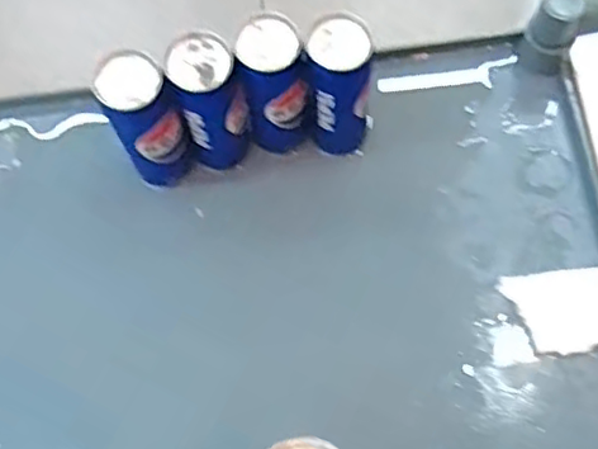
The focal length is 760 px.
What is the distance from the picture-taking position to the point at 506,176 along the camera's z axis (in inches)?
28.77

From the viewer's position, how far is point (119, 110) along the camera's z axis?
619 mm

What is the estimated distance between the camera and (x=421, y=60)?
0.781 metres

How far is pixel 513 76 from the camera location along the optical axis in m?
0.772

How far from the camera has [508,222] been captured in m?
0.716

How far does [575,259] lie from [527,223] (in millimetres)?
56

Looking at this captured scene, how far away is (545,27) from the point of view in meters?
0.728

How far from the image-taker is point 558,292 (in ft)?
2.206

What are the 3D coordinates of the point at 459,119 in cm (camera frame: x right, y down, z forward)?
(15.8, -10.1, 75.3)

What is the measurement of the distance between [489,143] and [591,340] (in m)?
0.214

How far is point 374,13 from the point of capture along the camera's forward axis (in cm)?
180.6

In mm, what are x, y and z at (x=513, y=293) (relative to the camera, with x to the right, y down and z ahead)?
(197, 63, 681)

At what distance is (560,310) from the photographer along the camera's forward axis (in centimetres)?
66.5

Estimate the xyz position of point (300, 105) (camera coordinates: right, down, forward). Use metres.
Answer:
(0.003, -0.102, 0.691)
